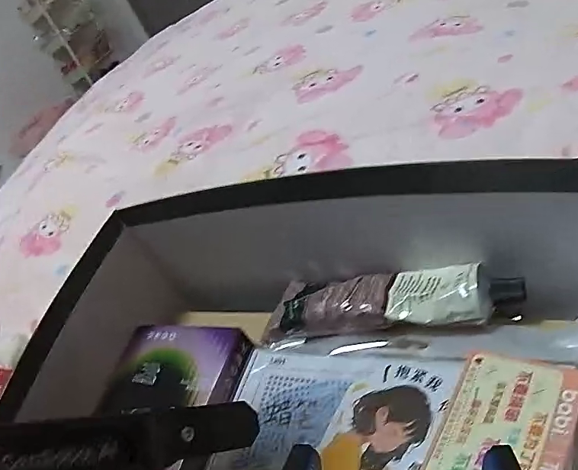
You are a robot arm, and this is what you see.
Where in the image do you see a purple screen-protector box, and how far from the camera (in mm)? x=170, y=365, 277 mm
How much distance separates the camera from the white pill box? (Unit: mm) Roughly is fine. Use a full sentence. I can't tell, because I don't see any white pill box.
At which pixel can you see a tube, and how far away, in mm? x=406, y=297, 224 mm
Give an estimate of the distance between the cartoon girl at x=376, y=430 and the spot at x=72, y=284. (Unit: mm) Roughly is fine. Use a full sentence. The direct distance between the cartoon girl at x=376, y=430 and the spot at x=72, y=284 works out to 214 mm.
